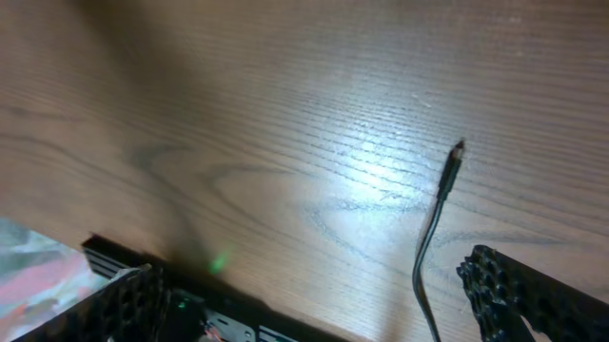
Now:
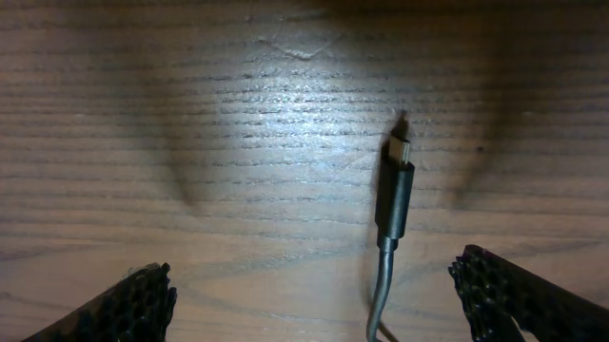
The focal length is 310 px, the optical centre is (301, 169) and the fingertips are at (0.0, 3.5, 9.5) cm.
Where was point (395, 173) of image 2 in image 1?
[452, 162]
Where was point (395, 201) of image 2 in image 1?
[449, 176]
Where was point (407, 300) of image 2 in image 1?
[443, 262]
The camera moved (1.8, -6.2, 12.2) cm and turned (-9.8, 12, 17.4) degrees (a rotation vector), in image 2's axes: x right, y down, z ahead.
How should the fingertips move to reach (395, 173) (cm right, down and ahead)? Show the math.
Same point in image 1: (452, 162)
Lens distortion: small
With the camera's turn undone = (452, 162) rotated by (9.8, -12, -17.4) degrees = (366, 78)
Parallax in y = 78 - 173 = -95 px
Pixels from centre = 78 - 169 = -91 px
Depth = (focal length * move down - pixels from centre * move ahead) / parallax = (310 * (-6.2) - (-91) * 12.2) / (-95) = (-1922 - (-1110.2)) / (-95) = -811.8 / (-95) = 8.5 cm
Right of the camera = (x - centre x) * depth / focal length = (395 - 301) * 8.5 / 310 = 2.6 cm
Down from the camera = (y - centre y) * depth / focal length = (173 - 169) * 8.5 / 310 = 0.1 cm
Offset = (right, down, depth) - fingertips = (2.6, 0.1, 8.5) - (0.0, 3.5, 9.5) = (2.6, -3.4, -1.0) cm
If I closed now, would that point be between the fingertips? no
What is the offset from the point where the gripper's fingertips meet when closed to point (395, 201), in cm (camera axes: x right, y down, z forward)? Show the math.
Same point in image 1: (449, 176)
Lens distortion: small
With the camera's turn undone = (449, 176) rotated by (9.8, -12, -17.4) degrees = (366, 92)
Parallax in y = 92 - 201 = -109 px
Pixels from centre = 92 - 169 = -77 px
Depth = (focal length * move down - pixels from centre * move ahead) / parallax = (310 * (-6.2) - (-77) * 12.2) / (-109) = (-1922 - (-939.4)) / (-109) = -982.6 / (-109) = 9.0 cm
Right of the camera = (x - centre x) * depth / focal length = (395 - 301) * 9.0 / 310 = 2.7 cm
Down from the camera = (y - centre y) * depth / focal length = (201 - 169) * 9.0 / 310 = 0.9 cm
Offset = (right, down, depth) - fingertips = (2.7, 0.9, 9.0) - (0.0, 3.5, 9.5) = (2.7, -2.6, -0.5) cm
If I closed now, would that point be between the fingertips? no
